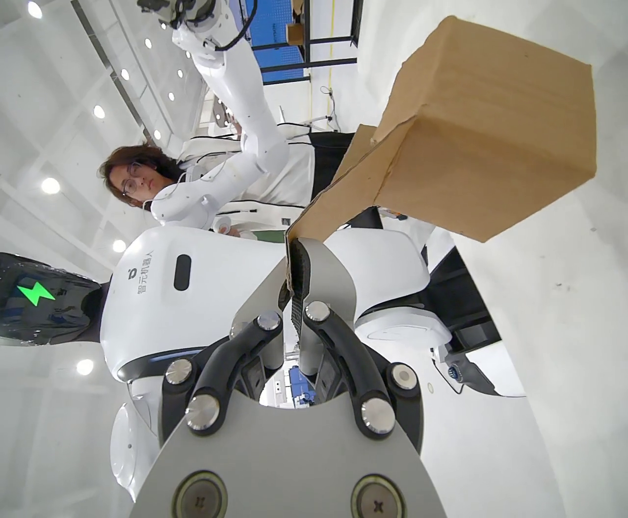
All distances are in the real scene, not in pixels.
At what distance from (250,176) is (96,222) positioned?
3.532m

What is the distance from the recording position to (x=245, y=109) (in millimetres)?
500

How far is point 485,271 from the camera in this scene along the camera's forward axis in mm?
257

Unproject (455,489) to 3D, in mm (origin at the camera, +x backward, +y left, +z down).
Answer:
(-1489, -1134, 1629)

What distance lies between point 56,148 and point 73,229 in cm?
96.6

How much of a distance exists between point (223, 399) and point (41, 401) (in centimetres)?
359.2

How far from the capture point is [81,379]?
8.712 ft

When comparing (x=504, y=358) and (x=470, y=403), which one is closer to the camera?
(x=504, y=358)

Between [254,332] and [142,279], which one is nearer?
[254,332]

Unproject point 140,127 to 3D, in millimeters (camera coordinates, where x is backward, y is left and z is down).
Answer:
(-3892, 2586, -2164)

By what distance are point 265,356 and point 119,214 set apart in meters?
4.296

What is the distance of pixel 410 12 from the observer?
1.011 feet

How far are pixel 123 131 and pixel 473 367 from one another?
4.897 metres

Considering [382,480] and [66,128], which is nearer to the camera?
[382,480]

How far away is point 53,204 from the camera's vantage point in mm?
2631

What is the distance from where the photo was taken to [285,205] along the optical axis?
2.912 feet

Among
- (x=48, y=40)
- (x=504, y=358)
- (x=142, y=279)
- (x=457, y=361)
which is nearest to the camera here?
(x=142, y=279)

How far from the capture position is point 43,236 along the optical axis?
249.8 cm

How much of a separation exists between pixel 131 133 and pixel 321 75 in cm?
308.9

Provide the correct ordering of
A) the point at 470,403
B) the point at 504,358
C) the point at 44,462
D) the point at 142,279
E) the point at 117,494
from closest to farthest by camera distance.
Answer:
the point at 142,279
the point at 504,358
the point at 470,403
the point at 44,462
the point at 117,494

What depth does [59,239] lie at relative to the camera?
8.736 ft

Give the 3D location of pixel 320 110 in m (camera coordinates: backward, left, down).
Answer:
(-3.501, -0.372, -2.213)

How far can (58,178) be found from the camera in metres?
2.686
